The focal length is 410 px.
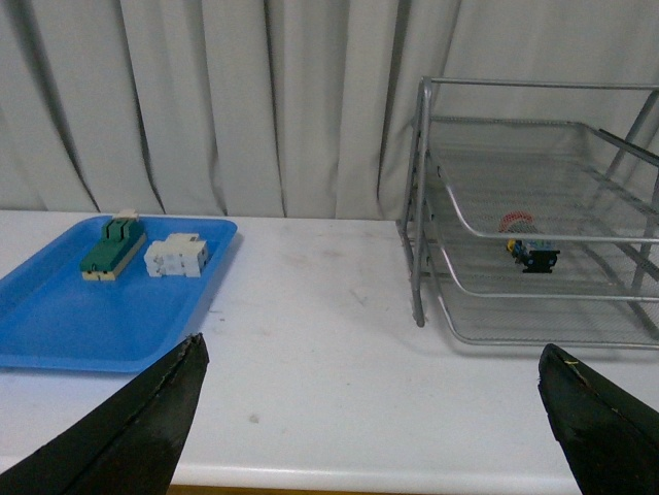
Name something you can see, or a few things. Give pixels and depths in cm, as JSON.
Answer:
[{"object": "green block", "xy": [111, 248], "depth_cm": 59.4}, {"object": "table", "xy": [309, 340], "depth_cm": 47.8}]

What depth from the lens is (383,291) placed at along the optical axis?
1.845 ft

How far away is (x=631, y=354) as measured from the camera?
0.472 metres

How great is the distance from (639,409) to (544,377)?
22 millimetres

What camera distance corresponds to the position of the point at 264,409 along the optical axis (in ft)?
1.299

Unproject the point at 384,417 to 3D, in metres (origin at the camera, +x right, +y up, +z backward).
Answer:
(0.053, -0.156, -0.391)

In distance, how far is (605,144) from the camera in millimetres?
632

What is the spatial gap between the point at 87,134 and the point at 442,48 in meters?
0.565

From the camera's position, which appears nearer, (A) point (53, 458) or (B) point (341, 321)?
(A) point (53, 458)

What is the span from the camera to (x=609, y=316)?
51.3 centimetres

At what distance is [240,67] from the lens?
0.592 m

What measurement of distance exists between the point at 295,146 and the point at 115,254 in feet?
1.033

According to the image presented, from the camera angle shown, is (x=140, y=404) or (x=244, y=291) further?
(x=244, y=291)

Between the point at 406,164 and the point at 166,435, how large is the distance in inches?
25.17

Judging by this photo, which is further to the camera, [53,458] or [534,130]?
[534,130]

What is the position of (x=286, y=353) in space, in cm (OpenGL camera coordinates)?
(-4.7, -11.2, -46.2)

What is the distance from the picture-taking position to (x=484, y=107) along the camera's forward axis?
0.626m

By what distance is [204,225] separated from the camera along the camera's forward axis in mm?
680
